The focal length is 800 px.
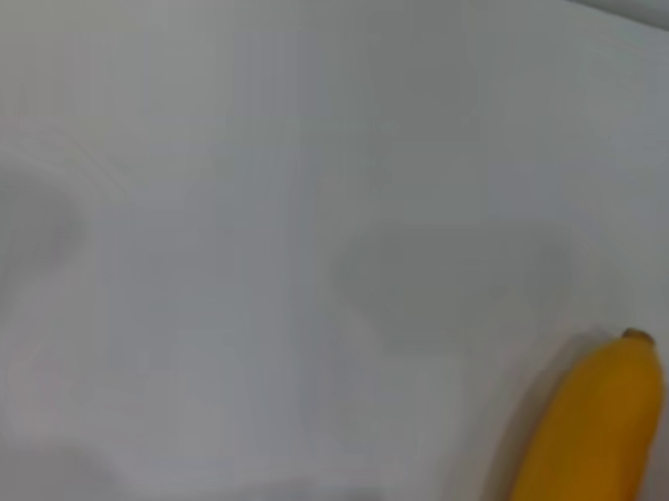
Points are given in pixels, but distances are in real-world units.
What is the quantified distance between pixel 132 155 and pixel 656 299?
24.8cm

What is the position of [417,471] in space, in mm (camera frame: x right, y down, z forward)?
(30, 80, 291)

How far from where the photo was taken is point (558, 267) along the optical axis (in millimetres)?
358

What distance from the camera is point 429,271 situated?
0.33 meters

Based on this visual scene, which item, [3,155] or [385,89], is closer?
[3,155]

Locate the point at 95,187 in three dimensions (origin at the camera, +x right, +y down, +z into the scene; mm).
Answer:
(-78, -21, 262)

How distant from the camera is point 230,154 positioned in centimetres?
29.2

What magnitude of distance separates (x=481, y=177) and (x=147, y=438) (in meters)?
0.18

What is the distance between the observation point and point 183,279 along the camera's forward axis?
268mm

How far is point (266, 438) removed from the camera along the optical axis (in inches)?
10.43

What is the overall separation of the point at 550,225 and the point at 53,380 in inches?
8.87

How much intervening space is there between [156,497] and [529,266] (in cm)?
18.9

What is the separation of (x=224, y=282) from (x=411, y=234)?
88 millimetres

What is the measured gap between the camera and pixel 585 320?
1.166ft

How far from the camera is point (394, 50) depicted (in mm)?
349

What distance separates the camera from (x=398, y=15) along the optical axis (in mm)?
356

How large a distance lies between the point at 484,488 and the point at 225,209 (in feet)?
0.47

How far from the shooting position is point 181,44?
0.973 feet

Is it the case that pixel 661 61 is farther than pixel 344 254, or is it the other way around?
pixel 661 61

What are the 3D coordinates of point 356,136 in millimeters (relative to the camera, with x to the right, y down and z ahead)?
(9, -46, 325)

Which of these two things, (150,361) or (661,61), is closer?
(150,361)
